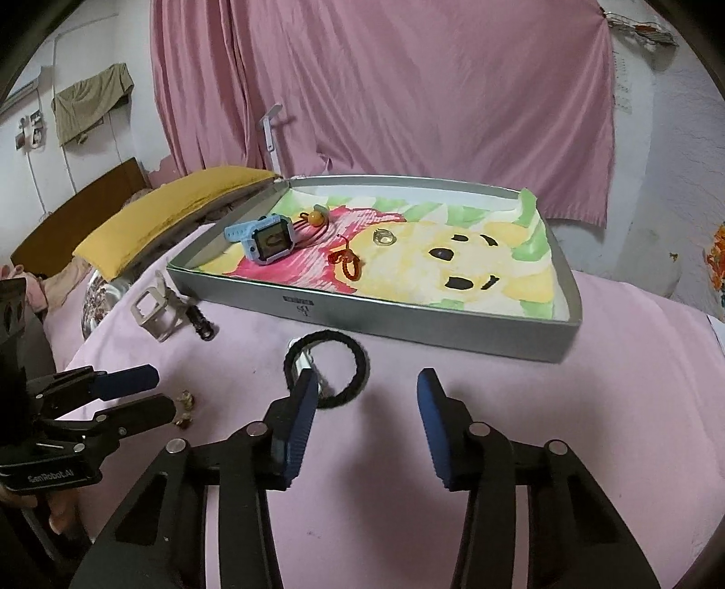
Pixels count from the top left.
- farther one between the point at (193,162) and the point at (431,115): The point at (193,162).
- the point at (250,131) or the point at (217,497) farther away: The point at (250,131).
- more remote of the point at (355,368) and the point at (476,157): The point at (476,157).
